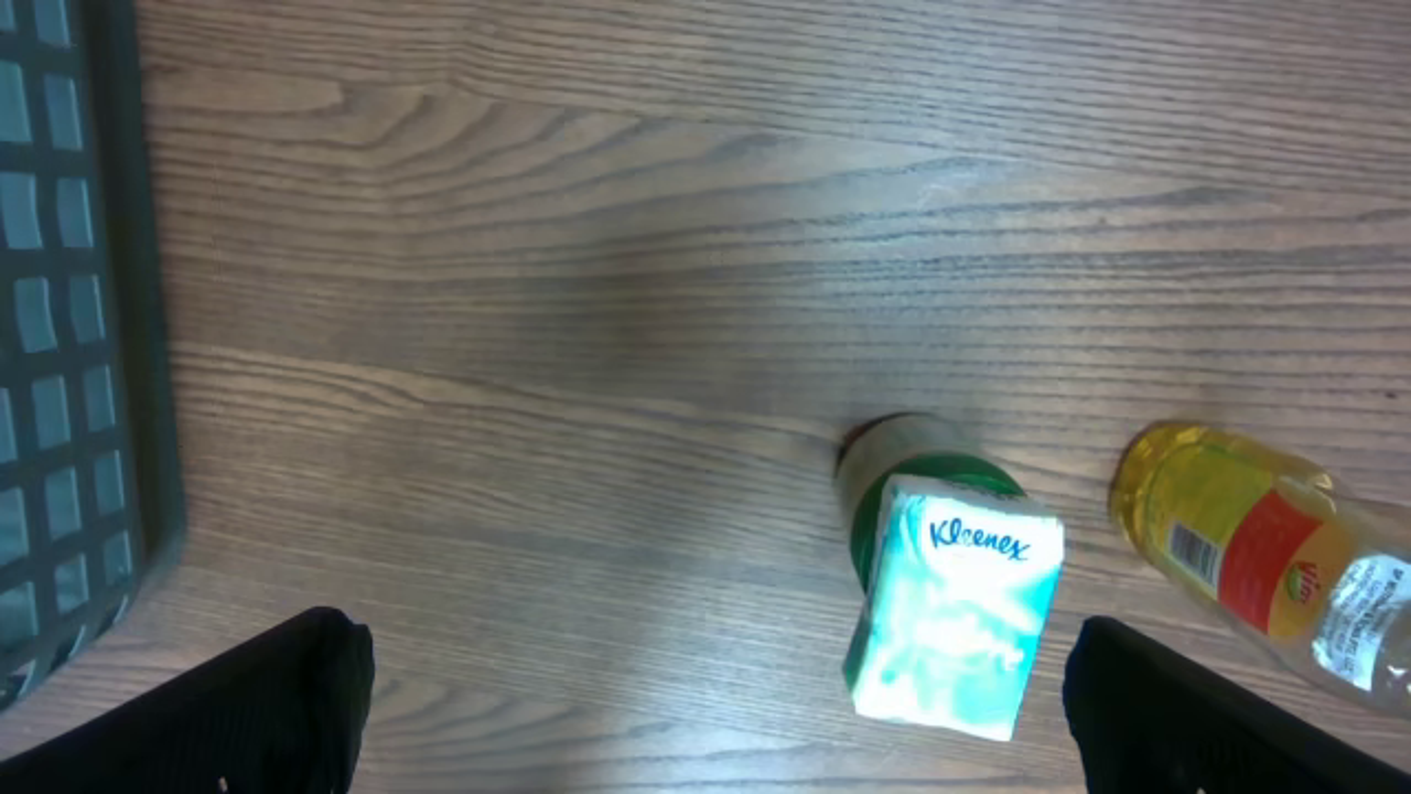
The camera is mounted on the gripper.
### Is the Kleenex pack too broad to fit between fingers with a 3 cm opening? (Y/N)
Y

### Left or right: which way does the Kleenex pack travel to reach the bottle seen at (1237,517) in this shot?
Right

